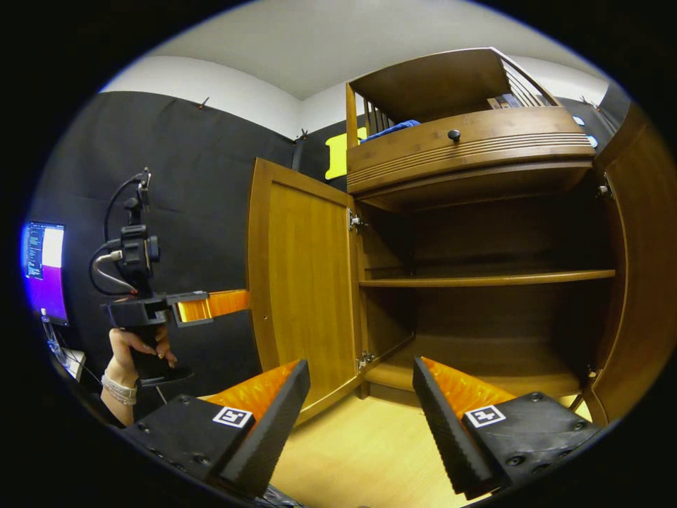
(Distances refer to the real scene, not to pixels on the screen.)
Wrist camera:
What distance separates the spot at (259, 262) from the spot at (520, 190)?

58.0cm

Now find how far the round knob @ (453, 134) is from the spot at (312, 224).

35.2cm

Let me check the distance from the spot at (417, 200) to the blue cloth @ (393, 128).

23.6cm

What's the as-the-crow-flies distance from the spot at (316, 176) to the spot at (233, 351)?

110.0cm

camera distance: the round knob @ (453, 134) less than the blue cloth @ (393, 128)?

Yep

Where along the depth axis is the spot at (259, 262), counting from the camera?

32.6cm

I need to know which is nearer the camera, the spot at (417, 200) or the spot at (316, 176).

The spot at (417, 200)

